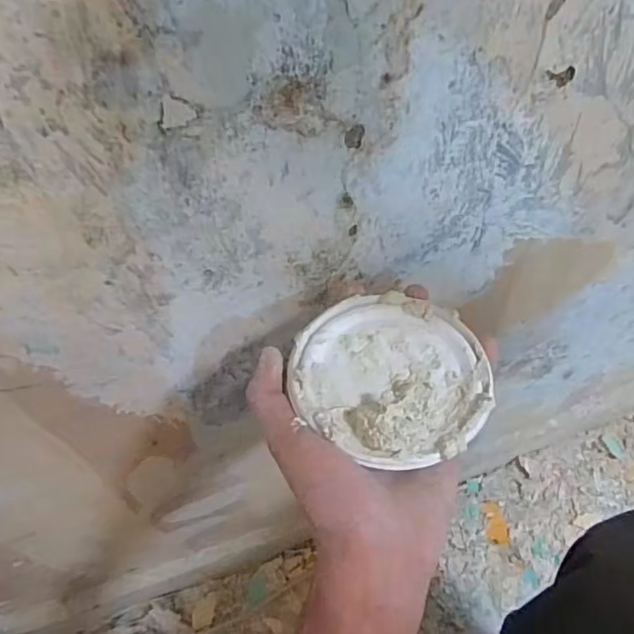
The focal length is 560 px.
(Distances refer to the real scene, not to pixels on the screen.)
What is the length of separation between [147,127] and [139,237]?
0.198 ft

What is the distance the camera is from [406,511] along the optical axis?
0.843ft

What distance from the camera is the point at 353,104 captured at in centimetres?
25.3

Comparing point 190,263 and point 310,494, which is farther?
point 190,263

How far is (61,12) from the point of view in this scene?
0.636 ft

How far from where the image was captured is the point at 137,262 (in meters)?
0.29

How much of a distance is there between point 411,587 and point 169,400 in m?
0.23

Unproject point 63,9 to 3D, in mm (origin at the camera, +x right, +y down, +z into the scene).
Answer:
(-78, -96, 193)

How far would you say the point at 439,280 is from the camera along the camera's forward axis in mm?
396

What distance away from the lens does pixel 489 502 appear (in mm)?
811

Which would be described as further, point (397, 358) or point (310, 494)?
point (397, 358)

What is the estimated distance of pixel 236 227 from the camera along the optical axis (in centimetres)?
29.2

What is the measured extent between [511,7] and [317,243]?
14.9 centimetres

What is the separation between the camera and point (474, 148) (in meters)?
0.30

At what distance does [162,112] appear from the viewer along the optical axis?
23.0 centimetres

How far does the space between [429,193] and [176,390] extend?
0.22 metres

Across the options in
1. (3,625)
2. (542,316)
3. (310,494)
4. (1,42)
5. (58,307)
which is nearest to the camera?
(1,42)

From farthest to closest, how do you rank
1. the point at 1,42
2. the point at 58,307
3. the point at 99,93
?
the point at 58,307 > the point at 99,93 > the point at 1,42

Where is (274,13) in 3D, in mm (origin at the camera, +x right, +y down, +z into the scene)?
(-14, -110, 212)

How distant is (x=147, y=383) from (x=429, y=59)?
0.26m

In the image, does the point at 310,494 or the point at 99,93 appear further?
the point at 310,494

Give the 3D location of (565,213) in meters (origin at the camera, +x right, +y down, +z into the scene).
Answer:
(0.177, -0.073, 0.378)

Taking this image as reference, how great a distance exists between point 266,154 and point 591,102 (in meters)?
0.18
